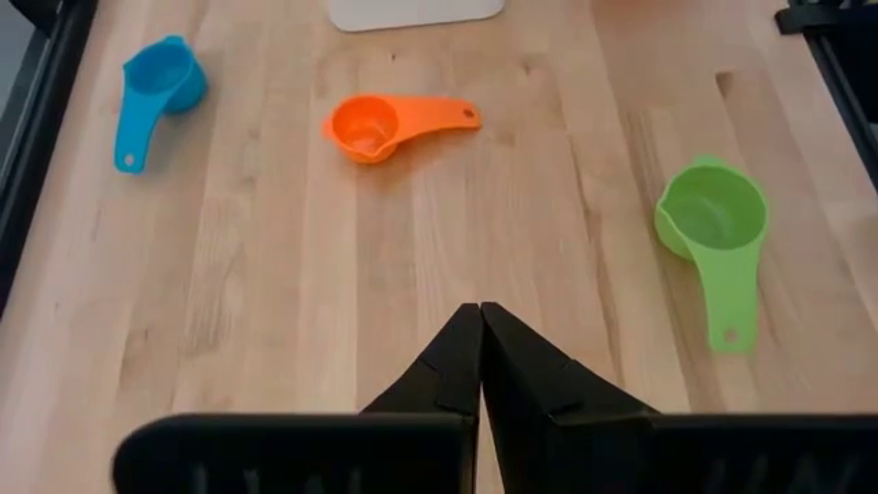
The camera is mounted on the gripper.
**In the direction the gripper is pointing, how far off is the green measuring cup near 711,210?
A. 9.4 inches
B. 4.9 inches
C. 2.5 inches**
A

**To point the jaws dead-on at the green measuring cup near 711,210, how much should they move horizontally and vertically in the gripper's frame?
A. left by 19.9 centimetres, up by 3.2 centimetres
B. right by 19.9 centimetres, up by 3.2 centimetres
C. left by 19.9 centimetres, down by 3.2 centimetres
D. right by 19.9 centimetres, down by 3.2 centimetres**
D

